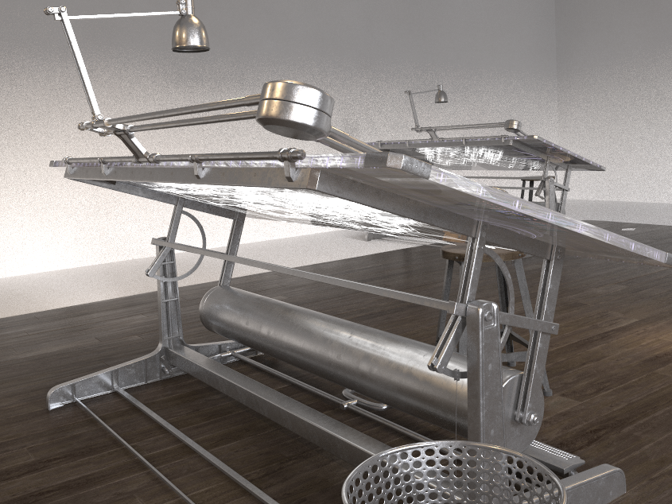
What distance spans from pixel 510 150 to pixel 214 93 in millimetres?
2784

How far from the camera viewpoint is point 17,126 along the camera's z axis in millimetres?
5560

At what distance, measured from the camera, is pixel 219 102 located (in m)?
1.26

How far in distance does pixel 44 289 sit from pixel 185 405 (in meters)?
2.85

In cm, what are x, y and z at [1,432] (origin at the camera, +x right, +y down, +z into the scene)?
(-114, 61, 249)

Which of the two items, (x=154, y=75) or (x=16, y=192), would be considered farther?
(x=154, y=75)

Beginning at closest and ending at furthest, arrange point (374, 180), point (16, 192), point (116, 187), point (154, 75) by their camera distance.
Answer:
point (374, 180) < point (116, 187) < point (16, 192) < point (154, 75)

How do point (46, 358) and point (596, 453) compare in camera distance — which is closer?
point (596, 453)

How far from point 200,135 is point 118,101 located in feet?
2.60

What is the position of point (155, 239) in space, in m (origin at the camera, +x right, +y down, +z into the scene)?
(-0.71, -0.05, 2.79)

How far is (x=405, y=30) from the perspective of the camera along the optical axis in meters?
7.77

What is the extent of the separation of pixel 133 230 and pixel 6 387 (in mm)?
3349

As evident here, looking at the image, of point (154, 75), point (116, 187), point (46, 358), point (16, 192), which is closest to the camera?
point (116, 187)

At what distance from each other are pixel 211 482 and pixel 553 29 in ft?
28.7

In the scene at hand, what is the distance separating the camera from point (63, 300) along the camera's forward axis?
465 centimetres

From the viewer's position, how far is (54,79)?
18.6 ft

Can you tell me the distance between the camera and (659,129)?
328 inches

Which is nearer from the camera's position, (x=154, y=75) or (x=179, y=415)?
(x=179, y=415)

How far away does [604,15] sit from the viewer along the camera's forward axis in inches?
342

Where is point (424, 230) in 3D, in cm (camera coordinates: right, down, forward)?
(26, -6, 206)

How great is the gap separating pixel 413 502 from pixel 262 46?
6012 millimetres

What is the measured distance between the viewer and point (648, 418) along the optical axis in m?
2.29

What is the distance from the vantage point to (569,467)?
1829 millimetres
